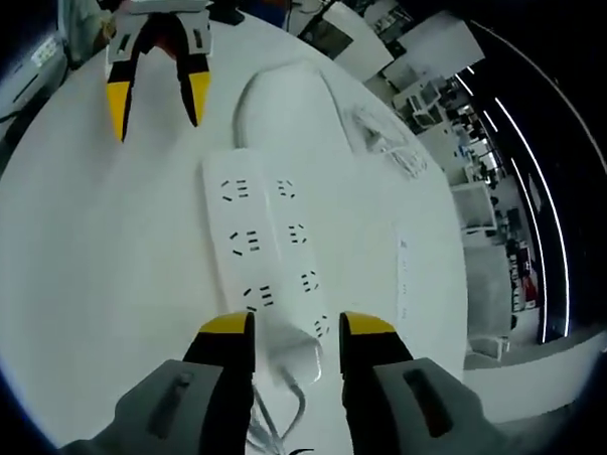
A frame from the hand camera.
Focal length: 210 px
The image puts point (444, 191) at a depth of 71.0 cm.
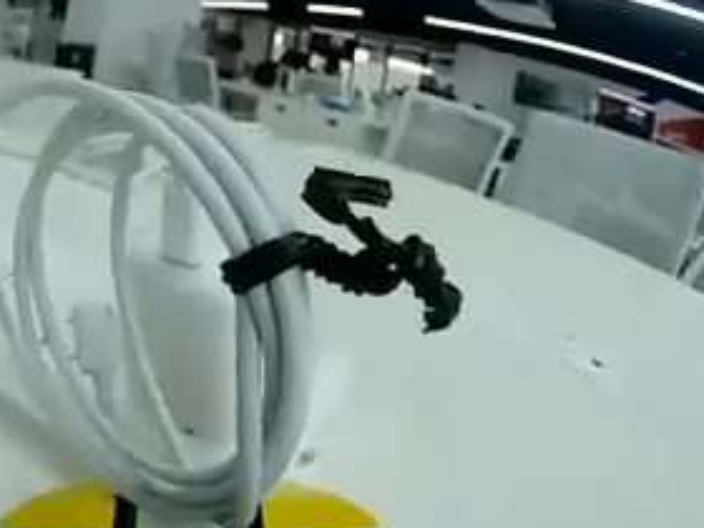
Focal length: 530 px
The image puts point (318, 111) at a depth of 269.3 cm.
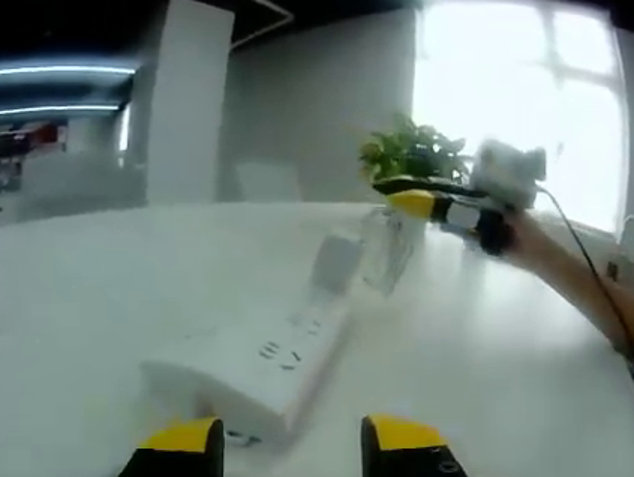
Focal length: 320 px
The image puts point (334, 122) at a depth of 268.0 cm.
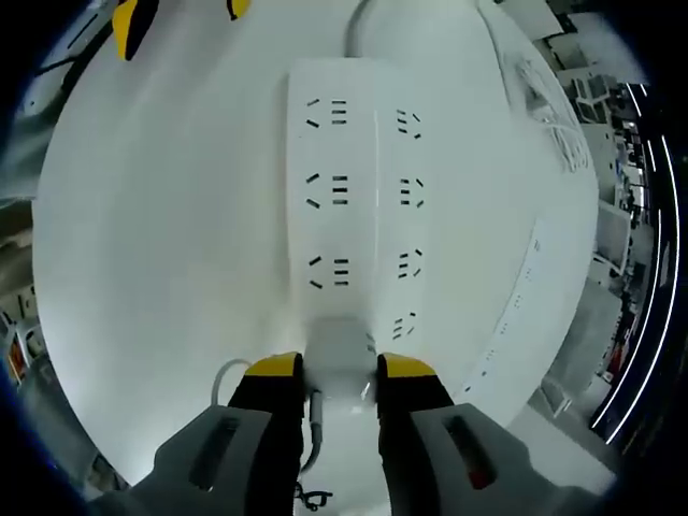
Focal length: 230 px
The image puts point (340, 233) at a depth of 12.6 cm.
